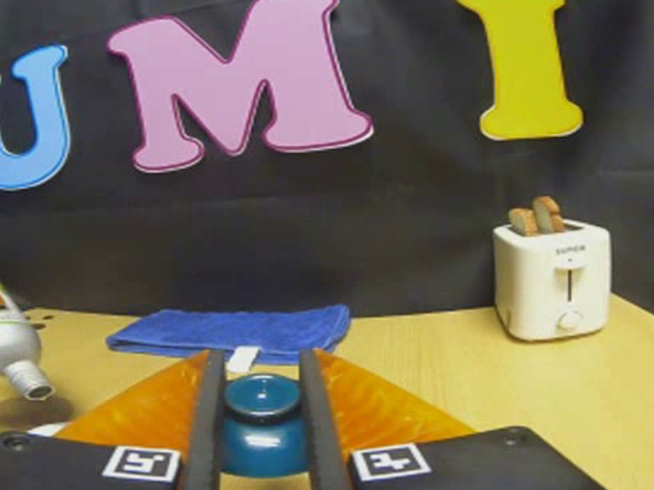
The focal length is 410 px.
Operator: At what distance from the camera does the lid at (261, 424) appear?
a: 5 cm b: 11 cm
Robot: b: 11 cm
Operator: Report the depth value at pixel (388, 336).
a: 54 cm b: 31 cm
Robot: a: 54 cm
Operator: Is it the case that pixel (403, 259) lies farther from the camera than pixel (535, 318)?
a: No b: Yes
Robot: b: Yes
